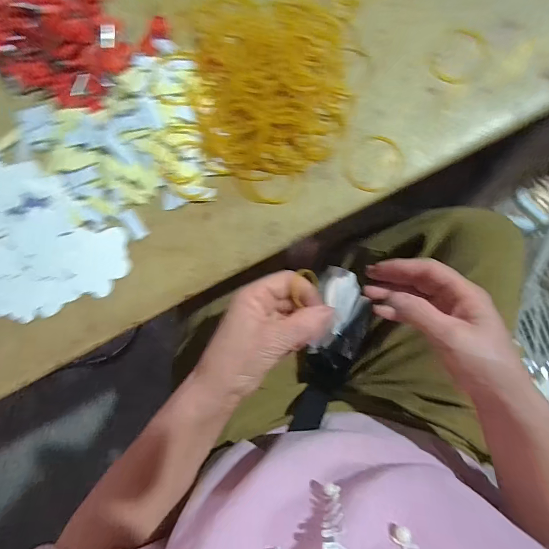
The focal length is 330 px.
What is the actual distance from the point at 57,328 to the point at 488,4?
1.526 ft

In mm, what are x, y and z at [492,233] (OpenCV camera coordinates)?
(270, -51, 413)

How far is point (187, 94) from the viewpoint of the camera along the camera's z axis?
29.2cm

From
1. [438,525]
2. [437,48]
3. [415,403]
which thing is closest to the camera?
[438,525]

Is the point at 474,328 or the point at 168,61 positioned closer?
the point at 474,328

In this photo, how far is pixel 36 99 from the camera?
0.303 m

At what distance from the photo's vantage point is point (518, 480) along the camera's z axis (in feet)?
0.904

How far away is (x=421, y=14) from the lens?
0.287 m

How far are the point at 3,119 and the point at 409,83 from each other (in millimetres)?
364

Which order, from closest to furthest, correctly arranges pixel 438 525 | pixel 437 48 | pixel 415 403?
pixel 438 525 → pixel 437 48 → pixel 415 403

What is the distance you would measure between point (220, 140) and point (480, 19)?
9.53 inches

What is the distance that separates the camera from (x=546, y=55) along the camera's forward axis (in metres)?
0.280

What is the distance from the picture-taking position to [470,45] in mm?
281

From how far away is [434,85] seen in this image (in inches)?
11.18

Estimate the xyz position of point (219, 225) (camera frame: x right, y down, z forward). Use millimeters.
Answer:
(-49, -44, 297)

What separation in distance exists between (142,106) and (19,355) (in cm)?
24.6

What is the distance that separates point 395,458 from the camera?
330mm

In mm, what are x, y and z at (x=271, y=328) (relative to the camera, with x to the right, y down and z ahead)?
(-3, 44, 267)

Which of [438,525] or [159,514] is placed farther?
[159,514]

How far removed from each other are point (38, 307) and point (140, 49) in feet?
0.814

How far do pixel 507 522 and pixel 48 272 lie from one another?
44.2cm

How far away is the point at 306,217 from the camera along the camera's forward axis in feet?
0.945

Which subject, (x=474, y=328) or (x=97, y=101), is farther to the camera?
(x=97, y=101)
